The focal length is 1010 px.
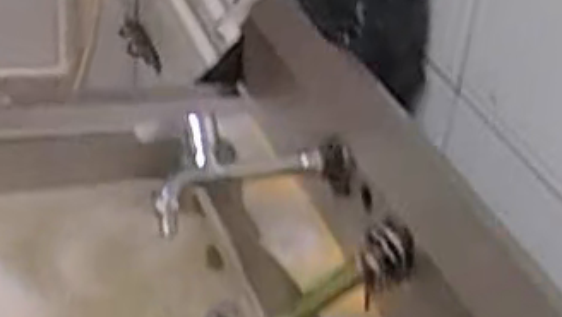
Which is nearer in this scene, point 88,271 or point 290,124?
point 88,271

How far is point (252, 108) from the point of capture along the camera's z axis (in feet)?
3.647

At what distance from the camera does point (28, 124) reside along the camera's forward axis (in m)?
1.003

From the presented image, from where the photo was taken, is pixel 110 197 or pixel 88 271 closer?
pixel 88 271

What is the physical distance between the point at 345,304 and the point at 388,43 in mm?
302

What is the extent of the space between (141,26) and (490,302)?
170.1 centimetres

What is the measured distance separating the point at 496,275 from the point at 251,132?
0.482m

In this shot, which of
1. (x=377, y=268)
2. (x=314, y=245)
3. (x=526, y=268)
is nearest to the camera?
(x=526, y=268)

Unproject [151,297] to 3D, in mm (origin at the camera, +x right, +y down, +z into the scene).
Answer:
(-118, 126, 919)

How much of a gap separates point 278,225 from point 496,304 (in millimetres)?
299

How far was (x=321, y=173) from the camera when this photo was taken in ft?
2.980

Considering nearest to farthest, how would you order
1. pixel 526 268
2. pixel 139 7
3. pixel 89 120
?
pixel 526 268, pixel 89 120, pixel 139 7

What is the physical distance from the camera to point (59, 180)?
3.383 ft

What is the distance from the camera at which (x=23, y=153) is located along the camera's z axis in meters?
1.011

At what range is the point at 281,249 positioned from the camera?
92.3 centimetres

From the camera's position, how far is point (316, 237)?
0.909m

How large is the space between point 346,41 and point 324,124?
0.086m

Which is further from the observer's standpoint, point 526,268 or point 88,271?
point 88,271

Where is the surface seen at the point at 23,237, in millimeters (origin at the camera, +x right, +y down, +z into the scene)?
(-243, 74, 948)

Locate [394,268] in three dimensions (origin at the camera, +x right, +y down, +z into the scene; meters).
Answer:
(0.088, 0.084, 0.779)

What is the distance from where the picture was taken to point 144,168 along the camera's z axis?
41.30 inches

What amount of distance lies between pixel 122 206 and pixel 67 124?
0.332 feet

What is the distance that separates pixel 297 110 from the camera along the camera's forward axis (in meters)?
1.054
